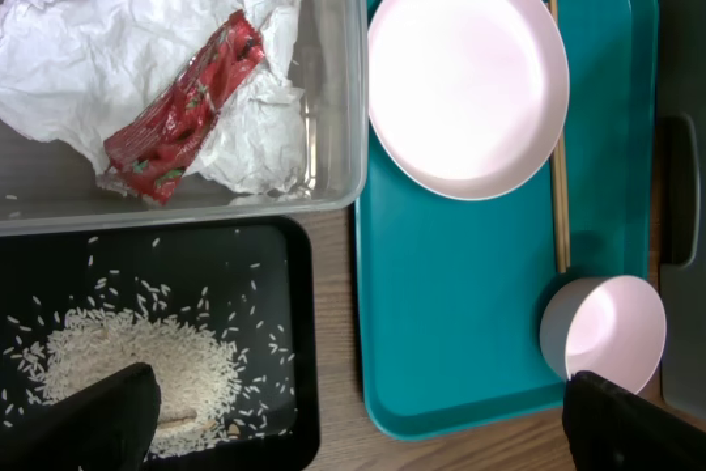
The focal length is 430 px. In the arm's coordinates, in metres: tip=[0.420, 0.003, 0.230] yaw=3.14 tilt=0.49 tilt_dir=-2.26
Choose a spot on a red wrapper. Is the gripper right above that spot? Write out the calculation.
Red wrapper: at (151, 149)
Going straight down, the gripper lands at: (261, 257)
Offset right in the image: about -0.066 m
Offset up in the image: about 0.071 m
Image right, in the arm's axes = (cos(yaw), sin(yaw)) = (cos(3.14), sin(3.14)) = (-1.000, 0.002)
Image up, in the arm's axes = (-sin(yaw), cos(yaw)) = (-0.002, -1.000)
Move = offset right * image right + offset up * image up = -0.066 * (-1.000, 0.002) + 0.071 * (-0.002, -1.000) = (0.066, -0.071) m
Goal = tip + move = (0.420, 0.003) + (0.066, -0.071) = (0.486, -0.068) m
Length of the move = sqrt(0.066^2 + (-0.071)^2) = 0.097 m
Lined up (within 0.02 m)? 0.097 >= 0.02, so no
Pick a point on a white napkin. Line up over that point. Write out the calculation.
White napkin: at (76, 60)
Going straight down, the gripper lands at: (261, 257)
Offset right in the image: about -0.110 m
Offset up in the image: about 0.126 m
Image right, in the arm's axes = (cos(yaw), sin(yaw)) = (cos(3.14), sin(3.14)) = (-1.000, 0.002)
Image up, in the arm's axes = (-sin(yaw), cos(yaw)) = (-0.002, -1.000)
Move = offset right * image right + offset up * image up = -0.110 * (-1.000, 0.002) + 0.126 * (-0.002, -1.000) = (0.110, -0.126) m
Goal = tip + move = (0.420, 0.003) + (0.110, -0.126) = (0.530, -0.123) m
Length of the move = sqrt(0.110^2 + (-0.126)^2) = 0.167 m
Lined up to begin with (within 0.02 m)? 0.167 >= 0.02, so no
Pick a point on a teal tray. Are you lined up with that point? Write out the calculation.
Teal tray: at (459, 281)
Going straight down, the gripper lands at: (261, 257)
Offset right in the image: about 0.169 m
Offset up in the image: about -0.028 m
Image right, in the arm's axes = (cos(yaw), sin(yaw)) = (cos(3.14), sin(3.14)) = (-1.000, 0.002)
Image up, in the arm's axes = (-sin(yaw), cos(yaw)) = (-0.002, -1.000)
Move = offset right * image right + offset up * image up = 0.169 * (-1.000, 0.002) + (-0.028) * (-0.002, -1.000) = (-0.169, 0.028) m
Goal = tip + move = (0.420, 0.003) + (-0.169, 0.028) = (0.251, 0.031) m
Length of the move = sqrt((-0.169)^2 + 0.028^2) = 0.171 m
Lined up (within 0.02 m)? 0.171 >= 0.02, so no
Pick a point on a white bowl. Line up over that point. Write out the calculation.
White bowl: at (604, 322)
Going straight down, the gripper lands at: (261, 257)
Offset right in the image: about 0.328 m
Offset up in the image: about -0.075 m
Image right, in the arm's axes = (cos(yaw), sin(yaw)) = (cos(3.14), sin(3.14)) = (-1.000, 0.002)
Image up, in the arm's axes = (-sin(yaw), cos(yaw)) = (-0.002, -1.000)
Move = offset right * image right + offset up * image up = 0.328 * (-1.000, 0.002) + (-0.075) * (-0.002, -1.000) = (-0.328, 0.076) m
Goal = tip + move = (0.420, 0.003) + (-0.328, 0.076) = (0.092, 0.079) m
Length of the move = sqrt((-0.328)^2 + 0.076^2) = 0.337 m
Lined up to begin with (within 0.02 m)? 0.337 >= 0.02, so no
